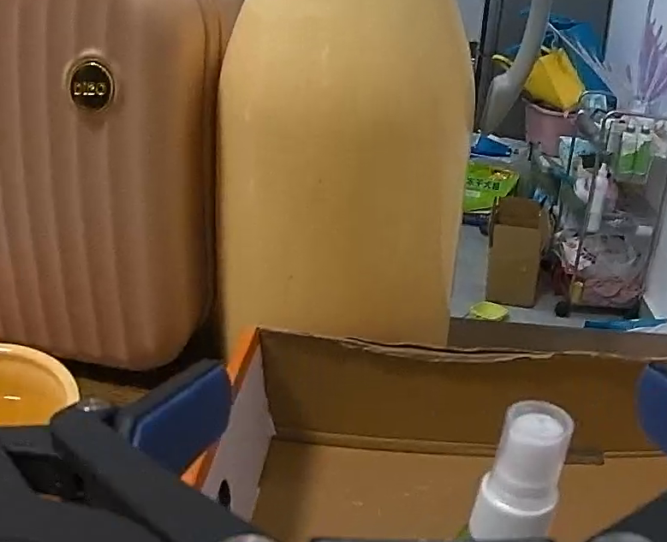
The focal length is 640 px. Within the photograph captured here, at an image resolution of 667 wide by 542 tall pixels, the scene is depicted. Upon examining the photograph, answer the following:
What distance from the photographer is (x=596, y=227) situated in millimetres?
1866

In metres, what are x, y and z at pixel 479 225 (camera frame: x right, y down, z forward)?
(0.592, -0.183, 2.562)

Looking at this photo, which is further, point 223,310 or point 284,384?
point 223,310

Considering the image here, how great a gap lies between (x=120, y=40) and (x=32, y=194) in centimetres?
9.9

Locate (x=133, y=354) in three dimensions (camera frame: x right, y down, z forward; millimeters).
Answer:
(-115, 48, 353)

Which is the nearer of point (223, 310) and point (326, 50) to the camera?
point (326, 50)

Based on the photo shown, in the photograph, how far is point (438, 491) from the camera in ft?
1.001

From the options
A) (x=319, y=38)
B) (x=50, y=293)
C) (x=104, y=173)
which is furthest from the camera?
(x=50, y=293)

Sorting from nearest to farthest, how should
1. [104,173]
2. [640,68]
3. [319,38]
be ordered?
1. [319,38]
2. [104,173]
3. [640,68]

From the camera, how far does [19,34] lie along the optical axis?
0.919 ft

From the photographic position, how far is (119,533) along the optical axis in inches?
2.54

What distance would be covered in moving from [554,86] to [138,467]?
7.987ft

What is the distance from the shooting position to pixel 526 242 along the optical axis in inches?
76.93

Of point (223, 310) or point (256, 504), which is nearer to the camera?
point (256, 504)

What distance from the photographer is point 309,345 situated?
30.8 cm

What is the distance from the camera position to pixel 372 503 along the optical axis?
297mm

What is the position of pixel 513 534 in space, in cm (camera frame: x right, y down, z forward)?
(4.5, 7.1, 15.5)

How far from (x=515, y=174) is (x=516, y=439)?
2.494 m

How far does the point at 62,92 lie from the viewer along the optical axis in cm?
29.1

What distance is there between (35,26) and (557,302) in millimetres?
1941

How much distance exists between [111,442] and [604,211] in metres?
1.971

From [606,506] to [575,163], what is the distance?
191.1 cm

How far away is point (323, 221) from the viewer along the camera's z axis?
1.009 ft
